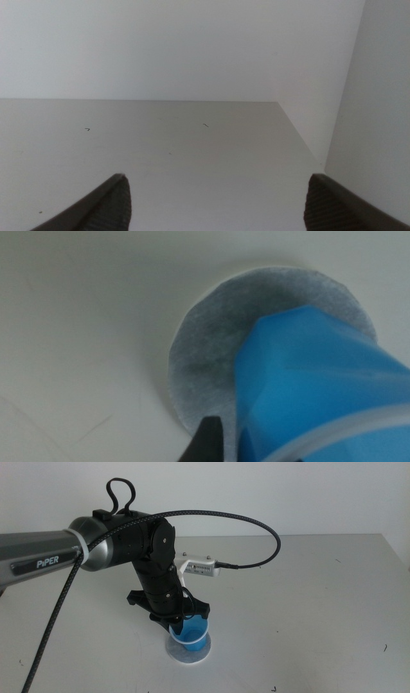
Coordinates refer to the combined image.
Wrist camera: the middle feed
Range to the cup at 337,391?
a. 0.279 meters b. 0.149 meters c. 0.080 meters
b
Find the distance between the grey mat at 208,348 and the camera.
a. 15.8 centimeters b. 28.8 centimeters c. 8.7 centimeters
a
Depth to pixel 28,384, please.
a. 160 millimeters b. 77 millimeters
a
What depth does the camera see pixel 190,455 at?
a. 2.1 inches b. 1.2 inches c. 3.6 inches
c
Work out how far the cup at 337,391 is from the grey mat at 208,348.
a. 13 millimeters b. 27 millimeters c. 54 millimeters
c
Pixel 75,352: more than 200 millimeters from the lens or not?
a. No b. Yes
a
